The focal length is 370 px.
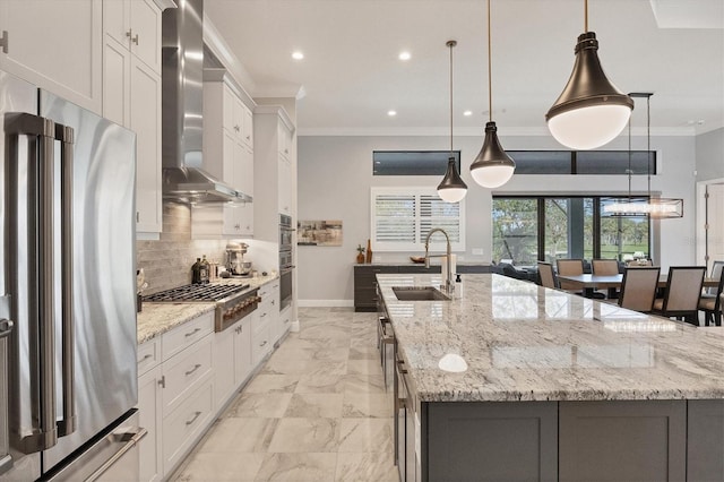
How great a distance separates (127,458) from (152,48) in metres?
2.12

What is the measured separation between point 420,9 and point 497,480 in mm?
3633

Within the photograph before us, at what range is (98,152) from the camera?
4.01 ft

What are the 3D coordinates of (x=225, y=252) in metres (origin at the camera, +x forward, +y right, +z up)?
(4.21, -1.56, -0.14)

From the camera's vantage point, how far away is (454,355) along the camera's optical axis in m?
1.21

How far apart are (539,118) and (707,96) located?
88.4 inches

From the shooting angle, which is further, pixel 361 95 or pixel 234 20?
pixel 361 95

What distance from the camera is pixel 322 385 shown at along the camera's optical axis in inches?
128

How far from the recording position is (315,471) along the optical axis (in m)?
2.06

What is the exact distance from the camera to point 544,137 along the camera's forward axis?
276 inches

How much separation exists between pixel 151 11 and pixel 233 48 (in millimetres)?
2016

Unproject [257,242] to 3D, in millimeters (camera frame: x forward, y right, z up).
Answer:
(4316, -1232, -20)

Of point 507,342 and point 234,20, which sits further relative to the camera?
point 234,20

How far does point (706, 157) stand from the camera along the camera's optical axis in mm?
6820

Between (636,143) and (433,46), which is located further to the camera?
(636,143)

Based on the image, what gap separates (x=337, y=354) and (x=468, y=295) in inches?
80.3

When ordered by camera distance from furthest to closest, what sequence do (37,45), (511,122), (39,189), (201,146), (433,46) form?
(511,122), (433,46), (201,146), (37,45), (39,189)

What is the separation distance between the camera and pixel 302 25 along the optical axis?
360 centimetres

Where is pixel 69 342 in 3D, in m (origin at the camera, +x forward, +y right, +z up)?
(1.06, -0.84, -0.29)

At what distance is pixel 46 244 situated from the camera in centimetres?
98

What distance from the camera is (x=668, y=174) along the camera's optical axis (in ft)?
23.1

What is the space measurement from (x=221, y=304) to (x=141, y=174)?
0.95 m

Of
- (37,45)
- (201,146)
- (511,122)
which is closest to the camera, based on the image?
(37,45)
